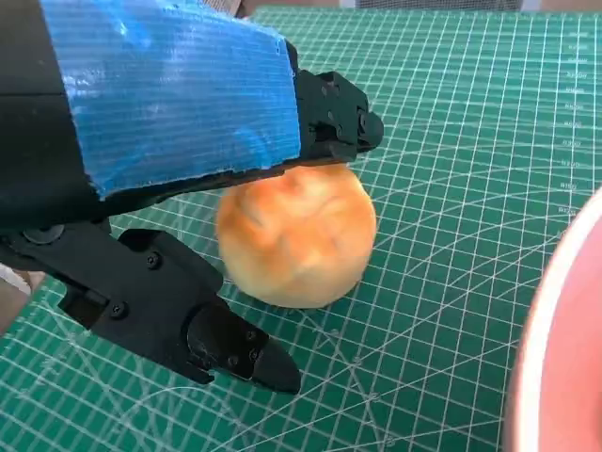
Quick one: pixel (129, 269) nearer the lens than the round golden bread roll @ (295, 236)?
Yep
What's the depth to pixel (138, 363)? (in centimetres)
In this image, the depth of pixel (138, 363) is roughly 18.0 centimetres.
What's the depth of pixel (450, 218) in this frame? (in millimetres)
Seen from the camera, pixel (450, 218) lies at a depth of 193 millimetres.
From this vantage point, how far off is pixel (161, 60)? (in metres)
From the lens, pixel (161, 60) is about 0.061 metres away.
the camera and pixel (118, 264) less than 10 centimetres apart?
Yep
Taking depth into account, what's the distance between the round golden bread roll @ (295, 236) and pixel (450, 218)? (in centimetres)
Measured in 3D, the distance from the round golden bread roll @ (295, 236) to pixel (450, 218) is 9.2 centimetres.
